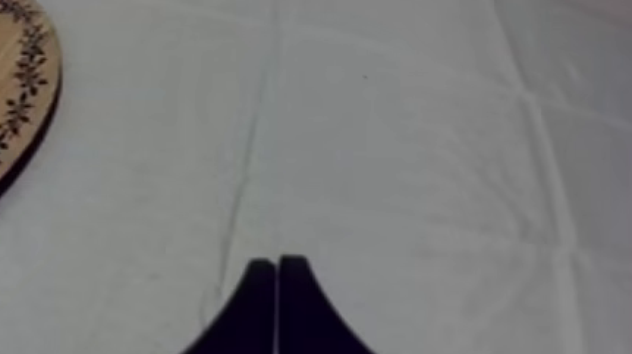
| the spot at pixel (472, 190) distance to camera | 0.385 m |
| the spot at pixel (364, 168) z distance from camera | 0.372 m |
| the spot at pixel (104, 322) camera range | 0.260 m |
| d(the spot at pixel (553, 63), the spot at pixel (472, 190)) | 0.228 m |
| camera-to-spot at pixel (553, 63) distance | 0.528 m |
| farther object (the spot at pixel (150, 144) | the spot at pixel (557, 13)) | the spot at pixel (557, 13) |
